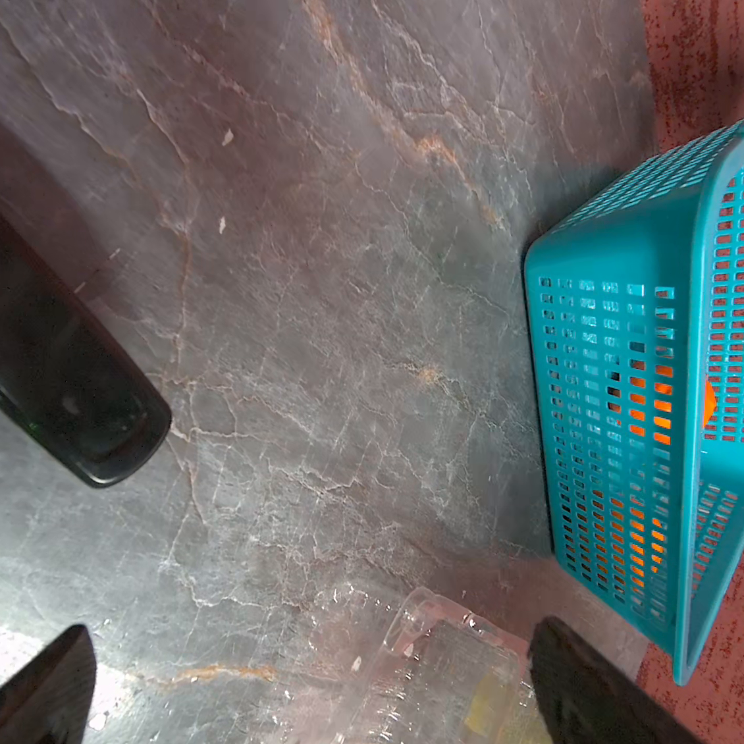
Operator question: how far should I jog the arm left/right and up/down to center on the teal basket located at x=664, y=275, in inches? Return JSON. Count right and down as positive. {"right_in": 6.8, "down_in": -1.5}
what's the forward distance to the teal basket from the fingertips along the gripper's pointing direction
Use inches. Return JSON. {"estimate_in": 6.2}
